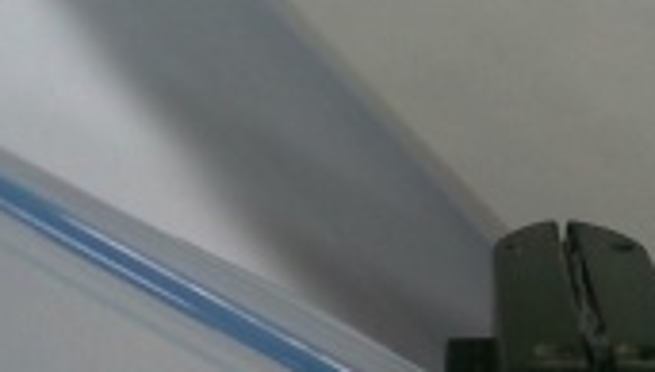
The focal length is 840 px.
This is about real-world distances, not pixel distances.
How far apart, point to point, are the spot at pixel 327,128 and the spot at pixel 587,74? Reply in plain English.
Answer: ~6 cm
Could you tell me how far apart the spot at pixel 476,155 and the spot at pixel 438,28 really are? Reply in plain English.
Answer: My estimate is 4 cm.
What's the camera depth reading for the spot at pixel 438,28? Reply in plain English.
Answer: Approximately 20 cm.
